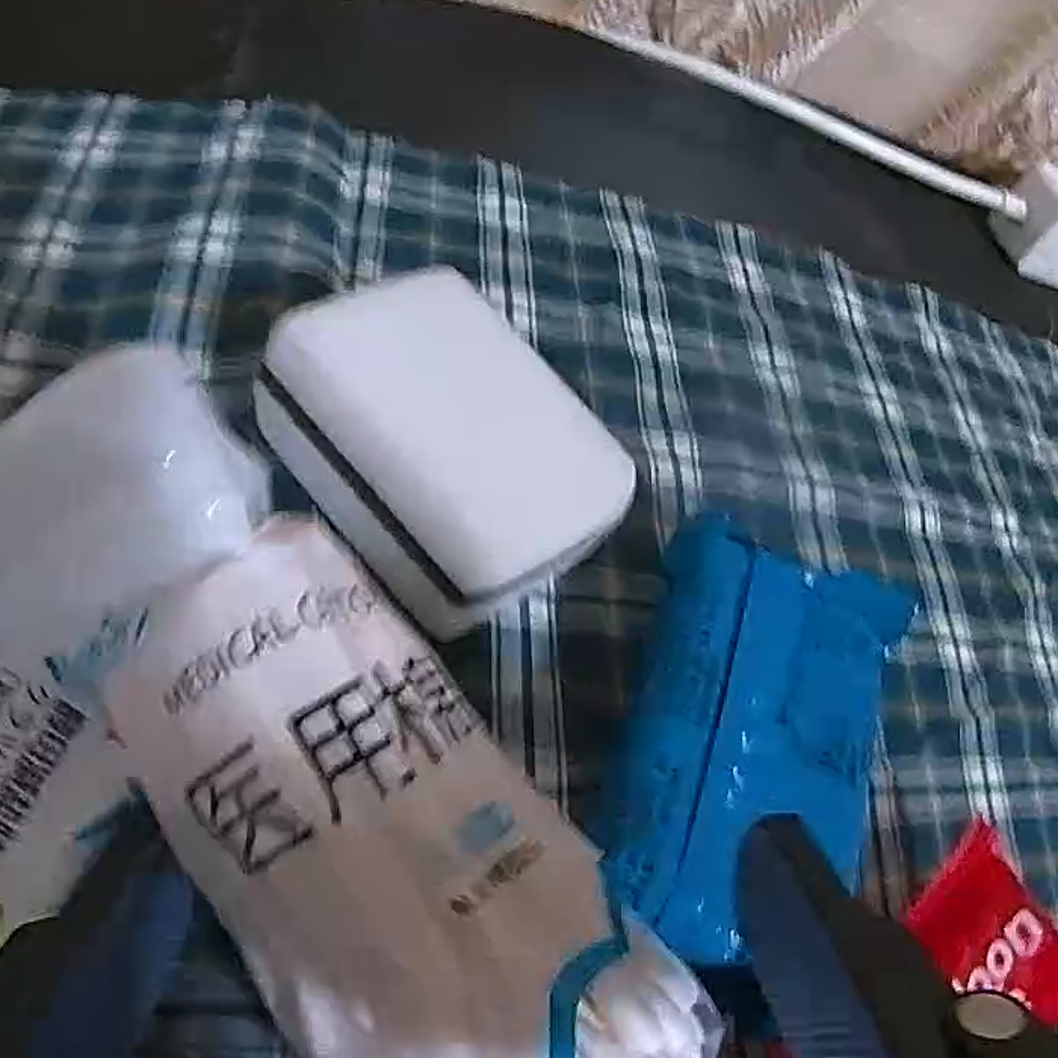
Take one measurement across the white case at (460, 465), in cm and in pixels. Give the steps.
Actual span ≈ 6.3 cm
Edges: (317, 302), (554, 573)
Apparent span = √((554 − 317)² + (573 − 302)²) = 360 px
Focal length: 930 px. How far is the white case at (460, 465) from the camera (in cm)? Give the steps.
Depth = focal length × actual span / apparent span = 930 × 6.3 / 360 = 16.3 cm
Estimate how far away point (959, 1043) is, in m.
0.07
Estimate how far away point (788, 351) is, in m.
0.25
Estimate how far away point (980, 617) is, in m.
0.22
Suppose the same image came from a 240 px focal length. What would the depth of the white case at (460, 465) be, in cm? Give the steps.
Depth = focal length × actual span / apparent span = 240 × 6.3 / 360 = 4.2 cm
